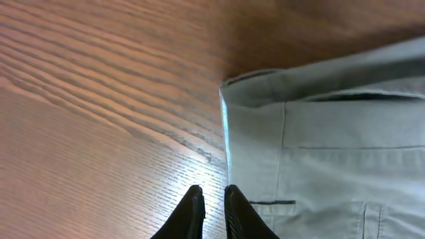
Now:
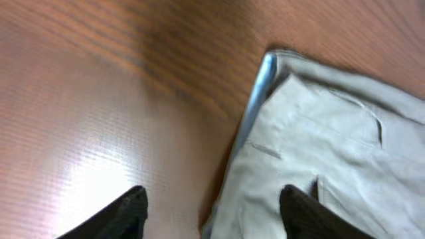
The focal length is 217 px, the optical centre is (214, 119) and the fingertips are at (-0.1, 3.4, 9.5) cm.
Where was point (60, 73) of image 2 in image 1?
[107, 148]
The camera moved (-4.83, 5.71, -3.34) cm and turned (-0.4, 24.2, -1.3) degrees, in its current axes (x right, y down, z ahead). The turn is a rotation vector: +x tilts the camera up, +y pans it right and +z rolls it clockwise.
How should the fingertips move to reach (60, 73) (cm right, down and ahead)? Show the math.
Match in image 1: (107, 148)
Lens distortion: small
With the camera's turn undone = (107, 148) rotated by (0.4, -24.2, 1.3) degrees = (-50, 153)
Parallax in x = -50 - 60 = -110 px
Pixels from centre = -50 - 214 = -264 px
Depth = (focal length · move right - pixels from centre · move ahead) / parallax = (217 · (-4.83) - (-264) · (-3.34)) / (-110) = (-1048.11 - 881.76) / (-110) = -1929.87 / (-110) = 17.5 cm
Right of the camera ≈ -12.6 cm
Down from the camera ≈ -3.8 cm
Offset = (right, down, depth) - fingertips = (-12.6, -3.8, 17.5) - (-0.1, 3.4, 9.5) = (-12.5, -7.2, 8.0) cm
If I closed now, would that point be between the fingertips? no
